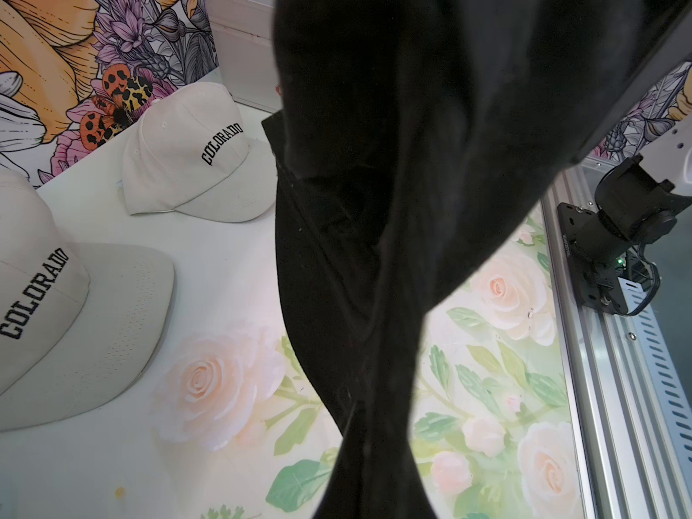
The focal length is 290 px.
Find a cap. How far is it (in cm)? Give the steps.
Pixel: (196, 169)
Edges: (196, 216), (207, 82)
Span in pixels = sqrt((207 - 196)**2 + (216 - 82)**2) = 134 px
Actual span ~ 18.8 cm
Distance = focal length * actual span / span in pixels = 290 * 18.8 / 134 = 40.7 cm
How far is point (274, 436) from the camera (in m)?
0.270
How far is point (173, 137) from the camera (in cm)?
38.6
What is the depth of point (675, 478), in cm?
30.4
